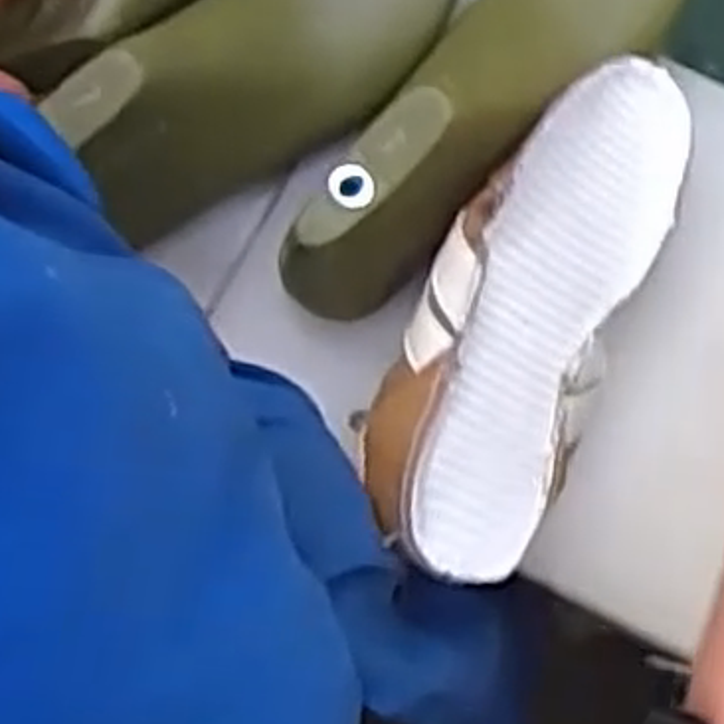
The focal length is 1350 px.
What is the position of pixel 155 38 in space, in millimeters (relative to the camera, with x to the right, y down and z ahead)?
(-83, -131, 557)

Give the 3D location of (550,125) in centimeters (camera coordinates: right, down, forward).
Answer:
(7.8, -9.7, 54.7)

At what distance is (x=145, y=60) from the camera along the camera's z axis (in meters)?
0.553

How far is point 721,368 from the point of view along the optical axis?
59.7 cm

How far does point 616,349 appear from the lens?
60.8 centimetres

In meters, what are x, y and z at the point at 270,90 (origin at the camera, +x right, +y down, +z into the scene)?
(-0.038, -0.115, 0.576)

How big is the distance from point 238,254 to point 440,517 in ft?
0.597

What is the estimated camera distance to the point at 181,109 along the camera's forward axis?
1.858 feet

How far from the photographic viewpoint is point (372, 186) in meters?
0.527

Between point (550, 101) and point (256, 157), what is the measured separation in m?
0.136

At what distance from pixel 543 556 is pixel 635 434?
7.0 cm

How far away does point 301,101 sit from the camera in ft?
1.944

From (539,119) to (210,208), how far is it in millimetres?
160

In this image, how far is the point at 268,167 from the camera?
609 millimetres

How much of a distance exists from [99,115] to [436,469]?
19.4 centimetres

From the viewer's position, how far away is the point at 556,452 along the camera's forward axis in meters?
0.533

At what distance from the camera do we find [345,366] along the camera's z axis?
0.601 metres
